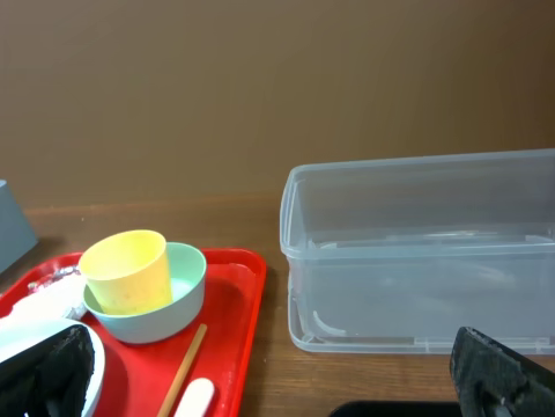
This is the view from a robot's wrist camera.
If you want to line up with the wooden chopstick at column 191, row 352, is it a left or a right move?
left
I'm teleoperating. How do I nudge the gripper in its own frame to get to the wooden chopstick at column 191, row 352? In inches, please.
left by 2.8 inches, down by 7.1 inches, forward by 6.8 inches
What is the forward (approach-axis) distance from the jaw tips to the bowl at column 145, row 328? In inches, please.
approx. 7.1 inches
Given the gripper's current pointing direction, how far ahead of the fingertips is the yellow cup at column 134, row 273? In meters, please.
approx. 0.183 meters
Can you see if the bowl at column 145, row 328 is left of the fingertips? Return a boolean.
true
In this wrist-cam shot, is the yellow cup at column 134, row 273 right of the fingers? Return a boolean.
false
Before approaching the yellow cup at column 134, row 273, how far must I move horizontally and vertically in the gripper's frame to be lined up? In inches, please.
left by 4.4 inches, down by 4.1 inches
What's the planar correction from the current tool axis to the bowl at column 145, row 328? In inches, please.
left by 4.4 inches, down by 6.3 inches
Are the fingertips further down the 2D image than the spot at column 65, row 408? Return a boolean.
false
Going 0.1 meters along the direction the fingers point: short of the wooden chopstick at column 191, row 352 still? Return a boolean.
true
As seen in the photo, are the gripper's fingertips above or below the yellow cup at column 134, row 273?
below
